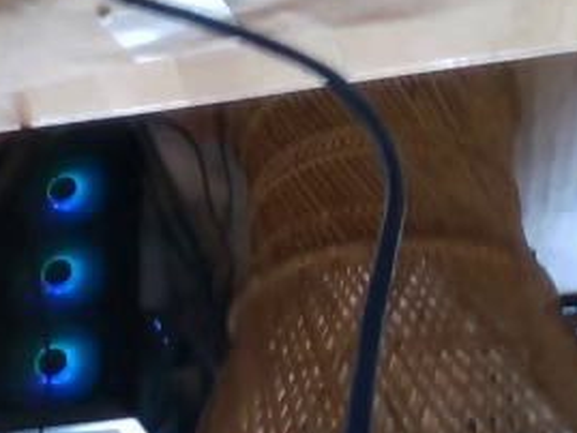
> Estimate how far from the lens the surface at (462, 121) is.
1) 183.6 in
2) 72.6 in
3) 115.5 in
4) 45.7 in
2)
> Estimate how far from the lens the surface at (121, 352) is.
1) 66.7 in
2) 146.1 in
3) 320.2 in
1)
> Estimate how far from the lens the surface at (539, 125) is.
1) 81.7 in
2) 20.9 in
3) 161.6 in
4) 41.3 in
1)
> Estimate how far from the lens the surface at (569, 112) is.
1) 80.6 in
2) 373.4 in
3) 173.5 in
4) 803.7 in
1)
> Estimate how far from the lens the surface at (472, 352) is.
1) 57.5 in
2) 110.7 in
1)
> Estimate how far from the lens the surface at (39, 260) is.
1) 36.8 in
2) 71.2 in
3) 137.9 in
2)
